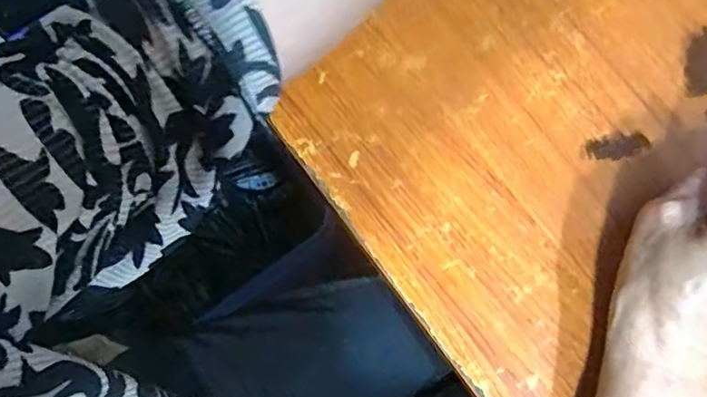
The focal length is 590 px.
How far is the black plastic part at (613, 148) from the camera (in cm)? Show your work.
Edges: (586, 155), (647, 138)
Real span ≈ 3.6 cm
Span in pixels = √((647 − 586)² + (155 − 138)²) = 63 px
Depth = focal length × real span / span in pixels = 590 × 3.6 / 63 = 33.7 cm
